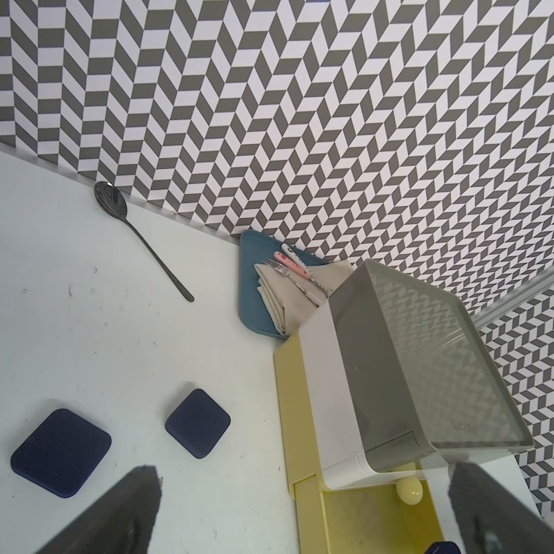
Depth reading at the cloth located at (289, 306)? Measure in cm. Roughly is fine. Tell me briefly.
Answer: Depth: 52 cm.
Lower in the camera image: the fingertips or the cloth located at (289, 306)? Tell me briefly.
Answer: In the camera image, the fingertips appear lower than the cloth located at (289, 306).
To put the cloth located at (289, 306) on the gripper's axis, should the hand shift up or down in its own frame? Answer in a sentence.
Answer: Move down.
